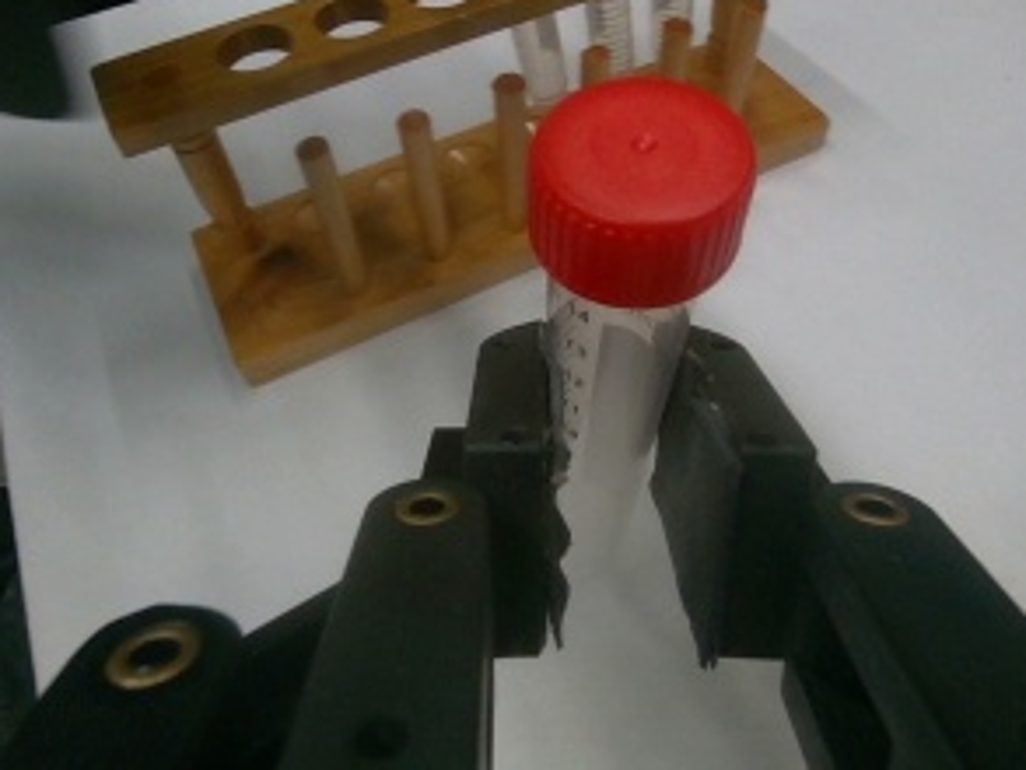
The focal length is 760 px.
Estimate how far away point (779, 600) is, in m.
0.078
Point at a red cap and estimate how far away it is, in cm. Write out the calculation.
Location: (642, 166)
Edge pixels: (642, 78), (642, 306)
Size in the image = 306 - 78 = 228 px
True size ~ 1.8 cm
Distance = focal length * true size / size in the image = 760 * 1.8 / 228 = 6.0 cm
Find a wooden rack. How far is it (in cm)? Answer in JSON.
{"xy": [334, 260], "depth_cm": 24.3}
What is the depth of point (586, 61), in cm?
23.1
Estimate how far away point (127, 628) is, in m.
0.060
